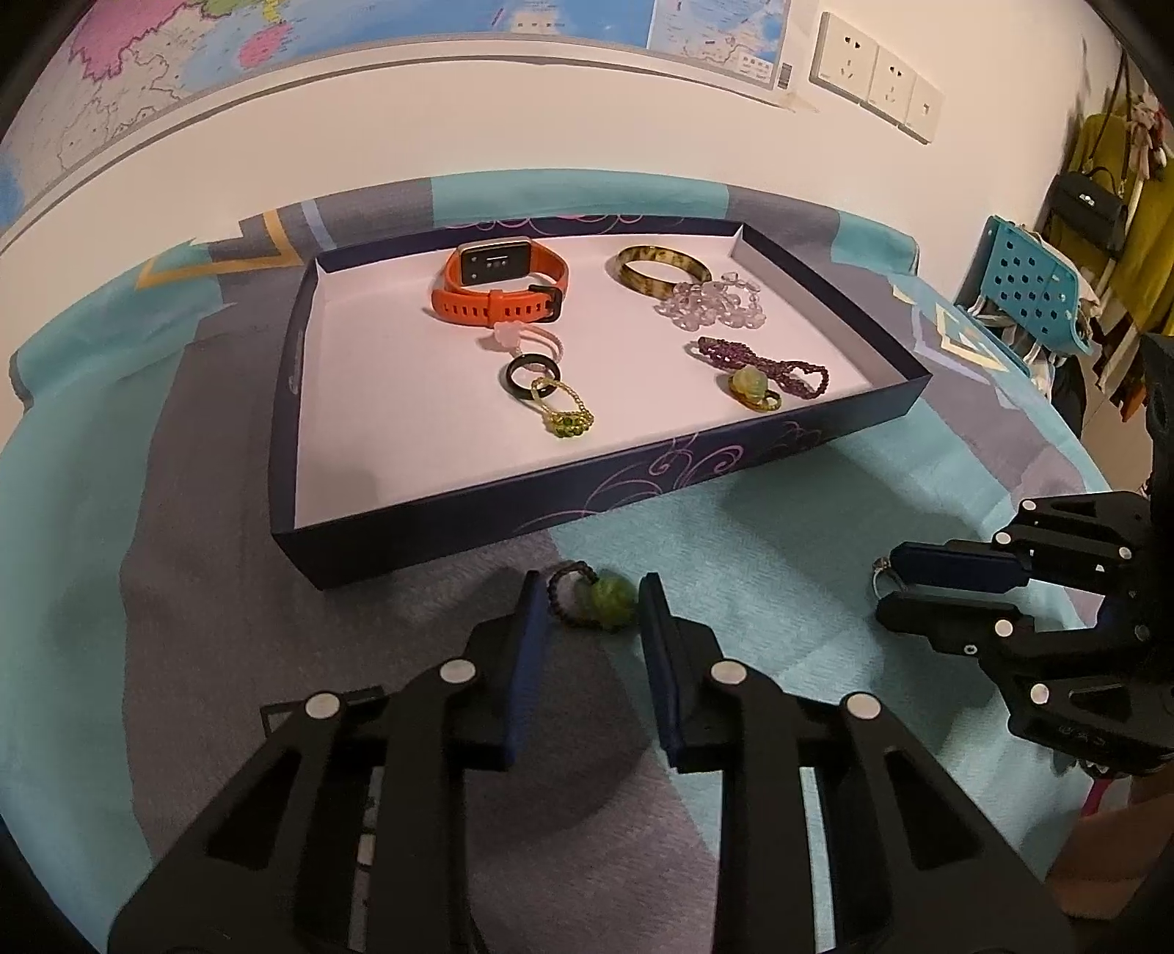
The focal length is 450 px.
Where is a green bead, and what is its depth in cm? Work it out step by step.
Location: (613, 597)
Opposite edges: (613, 574), (613, 629)
Apparent span = 629 − 574 = 55 px
True span ≈ 1.6 cm
Distance = focal length × true span ÷ apparent span = 450 × 1.6 ÷ 55 = 13.1 cm
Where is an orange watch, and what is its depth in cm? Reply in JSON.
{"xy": [503, 260], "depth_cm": 22.7}
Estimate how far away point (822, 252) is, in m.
0.417
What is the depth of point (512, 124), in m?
0.252
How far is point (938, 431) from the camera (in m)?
0.212
